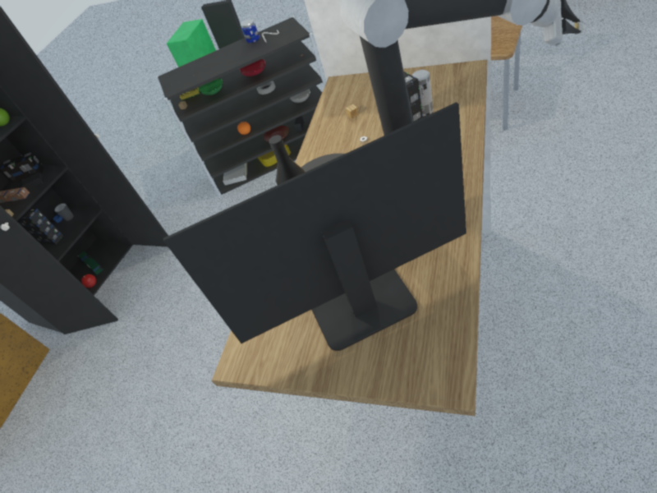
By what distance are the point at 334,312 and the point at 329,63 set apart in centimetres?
106.2

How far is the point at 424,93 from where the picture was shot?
1.471m

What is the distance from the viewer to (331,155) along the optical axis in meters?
1.496

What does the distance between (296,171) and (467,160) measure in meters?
0.501

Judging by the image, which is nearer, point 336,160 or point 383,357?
point 336,160

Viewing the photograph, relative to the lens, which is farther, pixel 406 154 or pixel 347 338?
pixel 347 338

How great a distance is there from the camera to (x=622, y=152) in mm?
2427

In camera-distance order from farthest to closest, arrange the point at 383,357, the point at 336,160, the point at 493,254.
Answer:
the point at 493,254
the point at 383,357
the point at 336,160

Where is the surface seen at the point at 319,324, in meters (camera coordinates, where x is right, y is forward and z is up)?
(-0.020, 1.116, -0.177)

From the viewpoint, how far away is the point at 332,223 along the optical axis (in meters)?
0.923

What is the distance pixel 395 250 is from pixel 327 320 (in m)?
0.229

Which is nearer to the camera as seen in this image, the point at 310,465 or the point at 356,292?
the point at 356,292

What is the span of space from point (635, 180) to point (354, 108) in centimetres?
152.4

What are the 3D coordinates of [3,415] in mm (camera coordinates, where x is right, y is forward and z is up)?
(-1512, 2279, -786)

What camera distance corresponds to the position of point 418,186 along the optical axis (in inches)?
37.14

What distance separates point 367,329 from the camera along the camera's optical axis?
3.527ft

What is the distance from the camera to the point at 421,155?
2.938ft

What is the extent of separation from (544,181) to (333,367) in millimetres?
1835

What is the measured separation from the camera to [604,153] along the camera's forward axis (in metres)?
2.451

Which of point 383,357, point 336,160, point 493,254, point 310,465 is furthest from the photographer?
point 493,254

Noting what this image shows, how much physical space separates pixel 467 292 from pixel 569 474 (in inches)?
37.09

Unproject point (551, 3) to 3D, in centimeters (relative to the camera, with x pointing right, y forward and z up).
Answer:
(44.5, 97.6, 48.4)

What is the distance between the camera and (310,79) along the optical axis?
2.801 metres
